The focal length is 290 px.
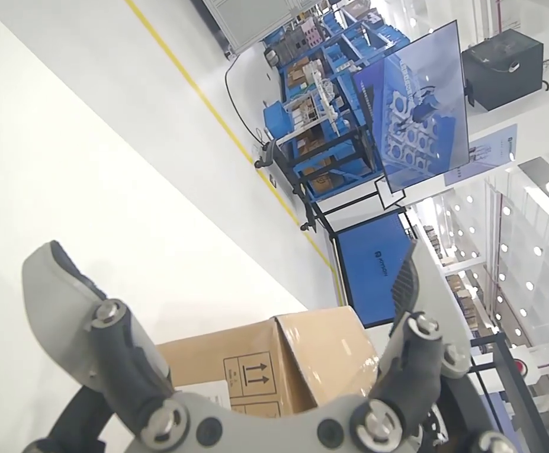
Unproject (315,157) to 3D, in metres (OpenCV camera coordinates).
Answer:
(0.456, -0.773, 3.187)

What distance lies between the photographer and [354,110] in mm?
3381

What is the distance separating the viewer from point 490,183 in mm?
5242

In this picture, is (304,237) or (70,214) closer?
(70,214)

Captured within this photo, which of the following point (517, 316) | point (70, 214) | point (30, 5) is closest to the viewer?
point (70, 214)

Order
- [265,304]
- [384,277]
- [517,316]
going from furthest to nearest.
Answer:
[517,316] → [384,277] → [265,304]

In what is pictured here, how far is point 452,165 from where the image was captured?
2.903 m

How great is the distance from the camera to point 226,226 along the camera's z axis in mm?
1797

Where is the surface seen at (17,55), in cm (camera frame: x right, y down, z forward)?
(-26.5, -17.7, 27.2)

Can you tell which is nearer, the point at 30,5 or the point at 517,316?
the point at 30,5

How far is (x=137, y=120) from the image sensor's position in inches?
55.26

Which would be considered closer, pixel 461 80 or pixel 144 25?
pixel 144 25

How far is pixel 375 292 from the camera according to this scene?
341.4cm

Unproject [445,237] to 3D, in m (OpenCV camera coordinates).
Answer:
(3.539, 0.220, 5.829)

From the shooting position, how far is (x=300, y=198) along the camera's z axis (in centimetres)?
323.9

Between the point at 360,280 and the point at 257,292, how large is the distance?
10.756 ft

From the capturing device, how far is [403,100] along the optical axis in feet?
7.763

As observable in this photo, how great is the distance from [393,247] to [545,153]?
7.016ft

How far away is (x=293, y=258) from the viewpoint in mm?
2630

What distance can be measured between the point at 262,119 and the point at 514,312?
6412 mm

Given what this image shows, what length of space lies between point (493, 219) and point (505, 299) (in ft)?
5.962

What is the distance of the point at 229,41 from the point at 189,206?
3172 mm

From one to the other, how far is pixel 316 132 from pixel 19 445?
375.1 cm
